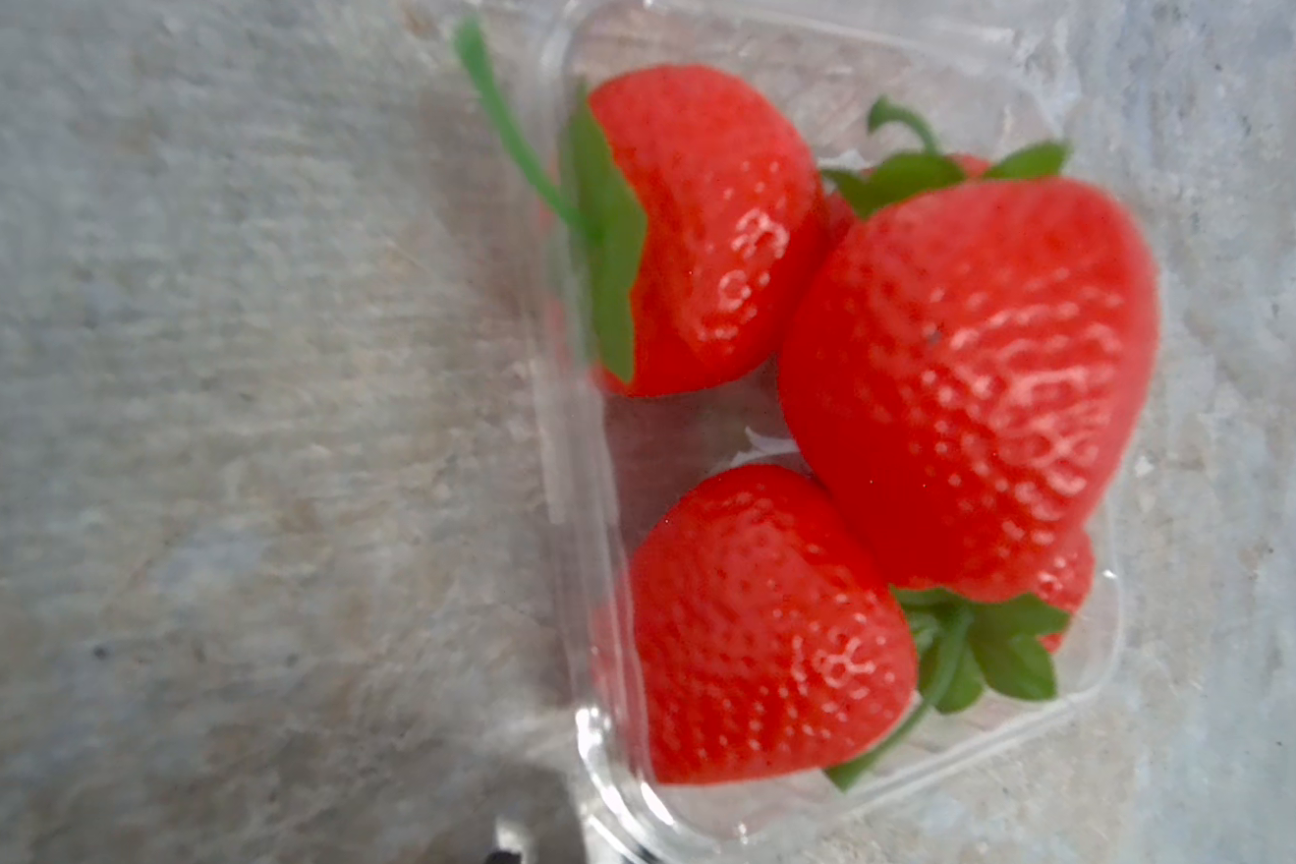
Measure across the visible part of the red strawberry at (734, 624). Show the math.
True size ≈ 3.5 cm
Edges: (635, 638), (893, 603)
Apparent size = √((893 − 635)² + (638 − 603)²) = 260 px
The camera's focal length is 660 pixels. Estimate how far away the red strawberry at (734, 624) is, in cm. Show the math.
Depth = focal length × true size / apparent size = 660 × 3.5 / 260 = 8.9 cm
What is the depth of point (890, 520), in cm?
8.5
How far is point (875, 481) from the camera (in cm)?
8.4
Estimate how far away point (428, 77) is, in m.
0.102
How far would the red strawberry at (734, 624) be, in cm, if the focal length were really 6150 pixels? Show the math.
Depth = focal length × true size / apparent size = 6150 × 3.5 / 260 = 82.8 cm
